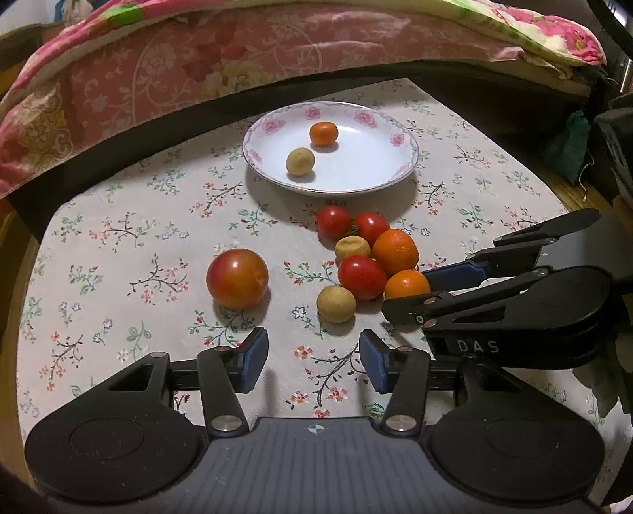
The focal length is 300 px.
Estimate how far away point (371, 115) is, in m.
0.33
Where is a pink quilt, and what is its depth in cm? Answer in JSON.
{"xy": [170, 65], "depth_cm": 25.6}
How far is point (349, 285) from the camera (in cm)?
20.2
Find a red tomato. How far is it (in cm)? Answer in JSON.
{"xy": [361, 275], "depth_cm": 19.9}
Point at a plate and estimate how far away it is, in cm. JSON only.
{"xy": [374, 152], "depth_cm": 31.5}
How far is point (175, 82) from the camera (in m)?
0.27
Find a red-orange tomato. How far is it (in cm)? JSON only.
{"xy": [238, 273], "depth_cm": 18.6}
